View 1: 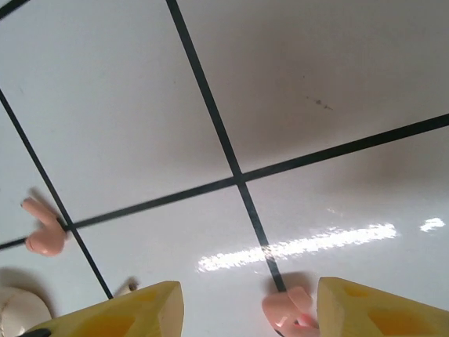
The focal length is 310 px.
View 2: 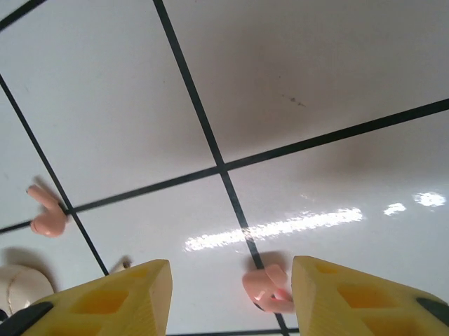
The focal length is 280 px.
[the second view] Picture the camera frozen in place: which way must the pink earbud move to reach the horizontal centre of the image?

right

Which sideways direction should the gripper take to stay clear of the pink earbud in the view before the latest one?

right

